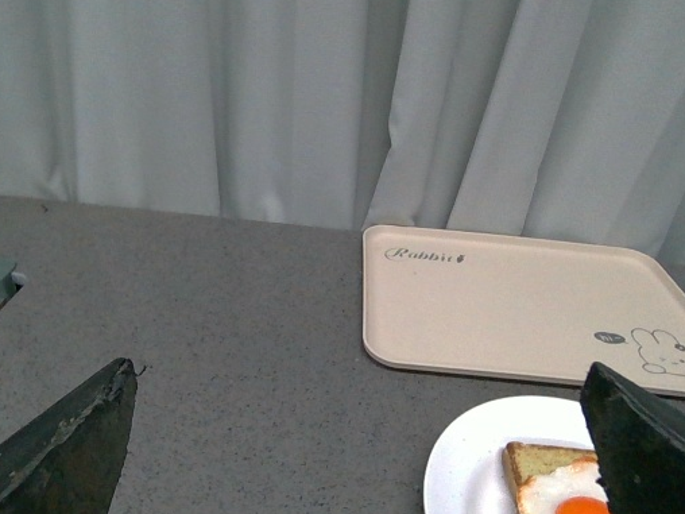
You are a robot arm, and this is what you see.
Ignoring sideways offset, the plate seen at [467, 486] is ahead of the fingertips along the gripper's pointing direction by 7 inches.
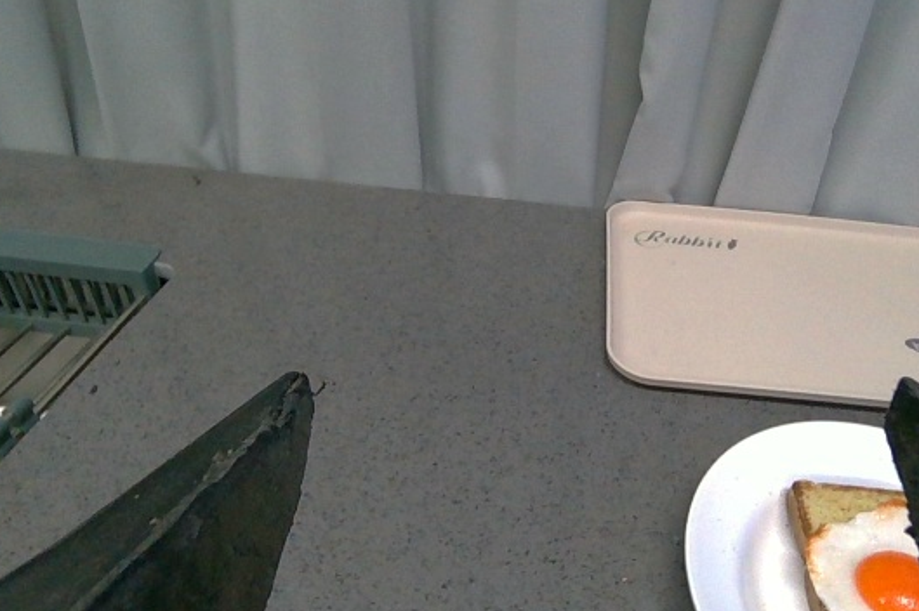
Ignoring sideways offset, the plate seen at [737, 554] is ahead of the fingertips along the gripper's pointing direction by 7 inches.
